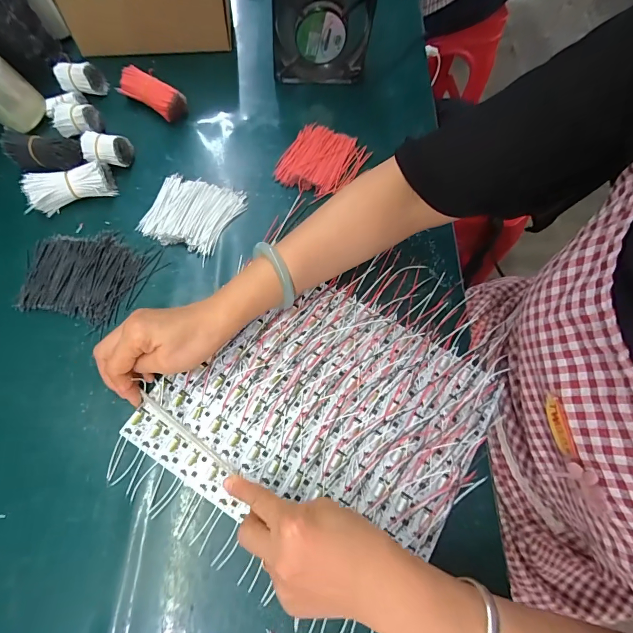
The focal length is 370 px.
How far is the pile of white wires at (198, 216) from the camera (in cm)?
43.1
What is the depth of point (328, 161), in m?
0.45
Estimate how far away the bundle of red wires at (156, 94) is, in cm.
47.8
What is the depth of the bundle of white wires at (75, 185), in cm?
42.8
